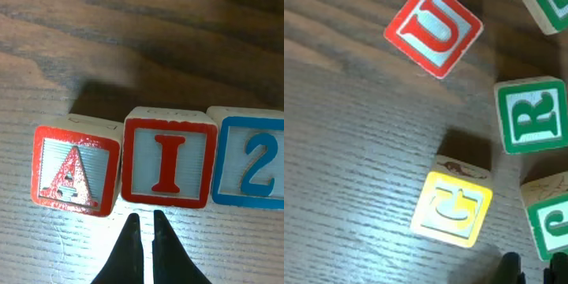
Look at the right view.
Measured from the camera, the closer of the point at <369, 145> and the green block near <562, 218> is the green block near <562, 218>.
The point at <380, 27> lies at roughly 205 mm from the camera.
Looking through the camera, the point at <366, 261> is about 231 mm away.
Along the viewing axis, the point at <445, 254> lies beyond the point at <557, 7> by 61 mm.
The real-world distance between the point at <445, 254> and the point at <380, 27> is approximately 120 mm.
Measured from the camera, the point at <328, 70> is 212 mm away.
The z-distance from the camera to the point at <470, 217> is 188 mm.
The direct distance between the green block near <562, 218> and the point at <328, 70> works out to 130 mm.
